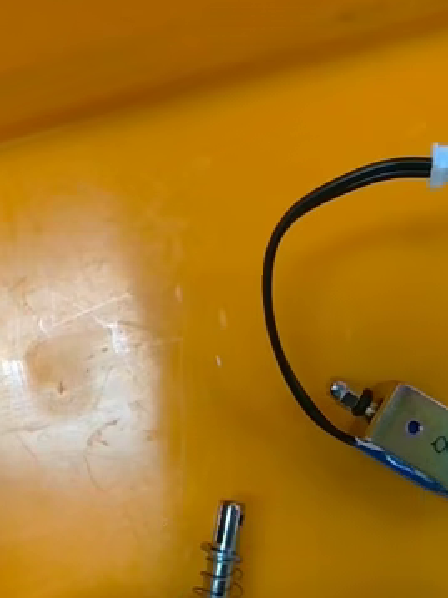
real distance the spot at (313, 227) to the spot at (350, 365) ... 3.0 cm
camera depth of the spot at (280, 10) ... 13.1 cm
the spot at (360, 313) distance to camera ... 14.1 cm
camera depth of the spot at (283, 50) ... 14.2 cm
